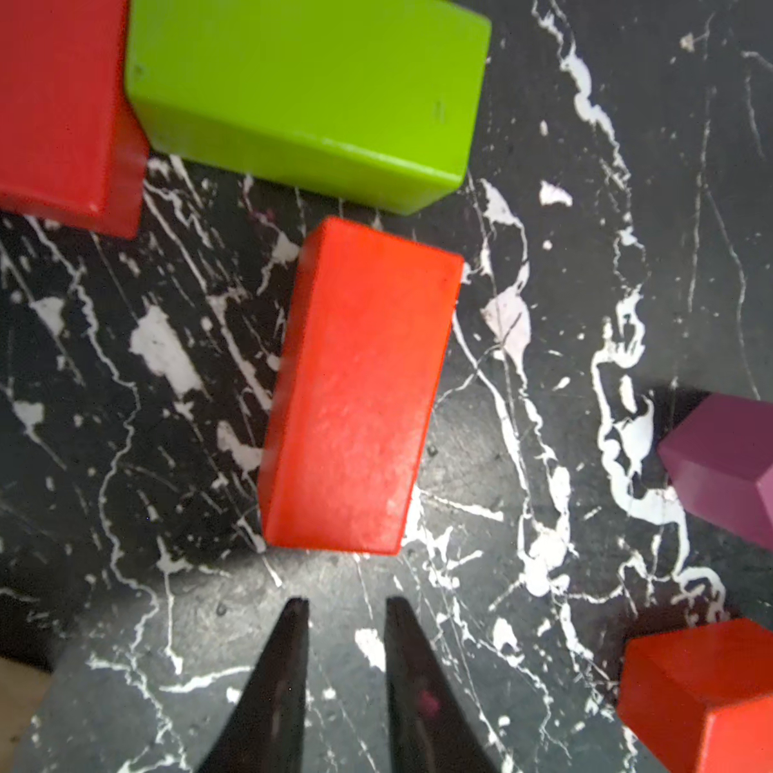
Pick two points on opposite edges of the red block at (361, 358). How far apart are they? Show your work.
Actual size ≈ 5.6 cm
Endpoints: (324, 548), (386, 234)
Apparent size = sqrt((386 - 324)^2 + (548 - 234)^2) = 320 px
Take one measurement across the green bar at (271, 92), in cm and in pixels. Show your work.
Actual size ≈ 6.0 cm
Endpoints: (124, 80), (476, 111)
Apparent size = sqrt((476 - 124)^2 + (111 - 80)^2) = 353 px
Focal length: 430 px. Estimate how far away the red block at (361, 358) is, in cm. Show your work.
Distance from the camera = focal length * actual size / apparent size = 430 * 5.6 / 320 = 7.5 cm
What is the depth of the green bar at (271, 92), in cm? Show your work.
Distance from the camera = focal length * actual size / apparent size = 430 * 6.0 / 353 = 7.3 cm
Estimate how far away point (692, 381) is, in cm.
14.0
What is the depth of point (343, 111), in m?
0.074
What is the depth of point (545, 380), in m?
0.125
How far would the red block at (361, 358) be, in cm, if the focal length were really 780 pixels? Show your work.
Distance from the camera = focal length * actual size / apparent size = 780 * 5.6 / 320 = 13.7 cm
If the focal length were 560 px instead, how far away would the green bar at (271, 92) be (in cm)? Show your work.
Distance from the camera = focal length * actual size / apparent size = 560 * 6.0 / 353 = 9.5 cm
